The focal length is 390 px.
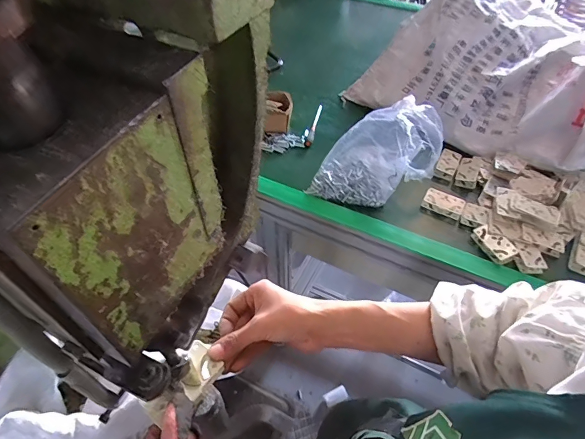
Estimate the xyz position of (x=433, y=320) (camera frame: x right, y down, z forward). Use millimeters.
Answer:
(137, 98, 376)

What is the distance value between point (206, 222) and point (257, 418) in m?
1.06

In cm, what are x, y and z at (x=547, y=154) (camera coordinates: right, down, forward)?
(56.0, -14.2, 84.7)

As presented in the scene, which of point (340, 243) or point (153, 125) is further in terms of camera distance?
point (340, 243)

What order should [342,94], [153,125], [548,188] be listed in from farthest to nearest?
[342,94] → [548,188] → [153,125]

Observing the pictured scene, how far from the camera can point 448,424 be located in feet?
0.99

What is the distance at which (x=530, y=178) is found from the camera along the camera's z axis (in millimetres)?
807

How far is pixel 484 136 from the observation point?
879 millimetres

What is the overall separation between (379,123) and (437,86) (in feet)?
0.94

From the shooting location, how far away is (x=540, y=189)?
778 mm

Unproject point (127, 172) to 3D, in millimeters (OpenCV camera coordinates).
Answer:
(-66, -19, 155)

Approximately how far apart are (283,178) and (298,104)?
300 mm

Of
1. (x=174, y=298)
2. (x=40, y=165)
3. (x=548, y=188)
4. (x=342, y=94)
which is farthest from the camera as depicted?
(x=342, y=94)

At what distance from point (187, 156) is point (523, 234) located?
28.71 inches

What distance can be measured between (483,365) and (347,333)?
0.13 meters

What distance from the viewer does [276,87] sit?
4.064 ft

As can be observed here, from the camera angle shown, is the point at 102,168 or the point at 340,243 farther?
the point at 340,243

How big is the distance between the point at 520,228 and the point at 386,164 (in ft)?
0.92

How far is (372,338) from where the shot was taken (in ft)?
1.26

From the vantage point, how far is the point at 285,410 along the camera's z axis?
50.48 inches

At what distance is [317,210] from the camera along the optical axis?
0.79m

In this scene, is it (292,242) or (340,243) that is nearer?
(340,243)

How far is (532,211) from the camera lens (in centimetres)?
73.0
